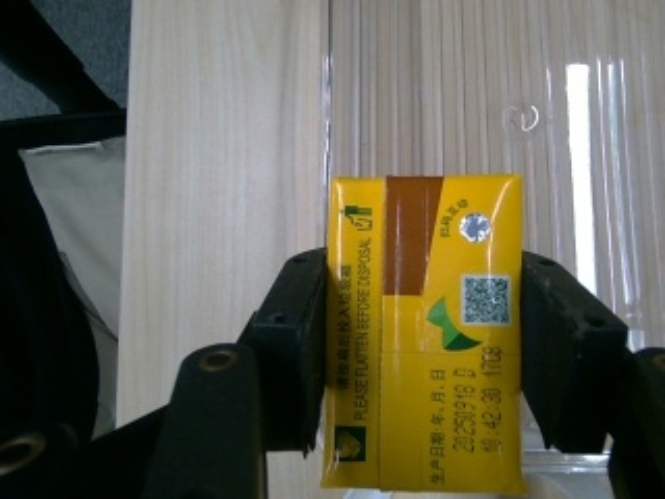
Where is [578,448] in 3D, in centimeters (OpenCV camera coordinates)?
(3.8, 3.1, 6.6)

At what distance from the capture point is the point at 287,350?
0.066m

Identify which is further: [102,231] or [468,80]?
[102,231]

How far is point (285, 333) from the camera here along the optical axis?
66mm

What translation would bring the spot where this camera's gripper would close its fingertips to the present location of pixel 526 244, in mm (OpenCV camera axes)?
(68, -9, 84)

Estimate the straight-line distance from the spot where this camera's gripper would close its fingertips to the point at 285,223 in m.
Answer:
0.112

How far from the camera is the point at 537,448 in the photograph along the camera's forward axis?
18.4cm

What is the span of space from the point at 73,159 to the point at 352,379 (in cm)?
33.4

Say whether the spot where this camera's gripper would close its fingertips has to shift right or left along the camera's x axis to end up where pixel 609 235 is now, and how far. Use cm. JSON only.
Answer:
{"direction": "right", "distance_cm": 10.4}

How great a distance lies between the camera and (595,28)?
0.202m

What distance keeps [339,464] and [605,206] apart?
17.6 centimetres

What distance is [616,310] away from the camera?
0.186m

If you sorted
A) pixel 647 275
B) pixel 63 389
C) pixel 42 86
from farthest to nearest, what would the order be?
pixel 42 86 > pixel 63 389 > pixel 647 275

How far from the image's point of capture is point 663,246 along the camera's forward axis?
0.609 feet

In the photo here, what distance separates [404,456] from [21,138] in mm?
504

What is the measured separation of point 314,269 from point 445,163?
142mm

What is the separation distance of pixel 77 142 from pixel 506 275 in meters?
0.461

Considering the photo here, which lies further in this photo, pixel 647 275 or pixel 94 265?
pixel 94 265

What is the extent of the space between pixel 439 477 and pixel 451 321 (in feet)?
0.084

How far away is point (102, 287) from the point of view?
0.320m

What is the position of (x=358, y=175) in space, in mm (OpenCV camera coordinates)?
(13, -34, 211)

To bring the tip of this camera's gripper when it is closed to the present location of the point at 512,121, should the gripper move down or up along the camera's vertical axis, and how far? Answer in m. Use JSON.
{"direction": "up", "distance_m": 0.066}

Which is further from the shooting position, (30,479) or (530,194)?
(530,194)

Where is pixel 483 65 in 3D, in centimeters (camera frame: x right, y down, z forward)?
(7.2, -8.8, 20.8)

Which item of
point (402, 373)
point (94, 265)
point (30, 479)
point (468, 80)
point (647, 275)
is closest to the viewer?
point (30, 479)

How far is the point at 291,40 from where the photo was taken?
225 mm

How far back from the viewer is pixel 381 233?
0.264 feet
